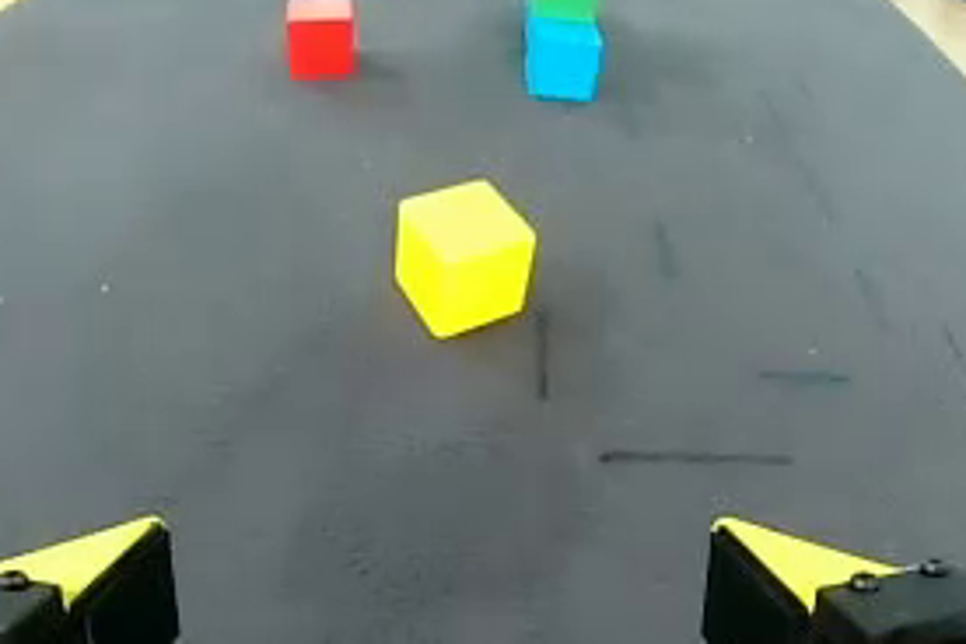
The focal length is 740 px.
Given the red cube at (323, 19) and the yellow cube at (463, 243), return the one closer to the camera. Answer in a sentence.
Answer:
The nearer to the camera, of the red cube at (323, 19) and the yellow cube at (463, 243), is the yellow cube.
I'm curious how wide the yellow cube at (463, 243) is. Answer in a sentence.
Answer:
The true width of the yellow cube at (463, 243) is 4.4 cm.
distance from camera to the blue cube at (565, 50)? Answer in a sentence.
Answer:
The estimated depth of the blue cube at (565, 50) from the camera is 32.1 cm.
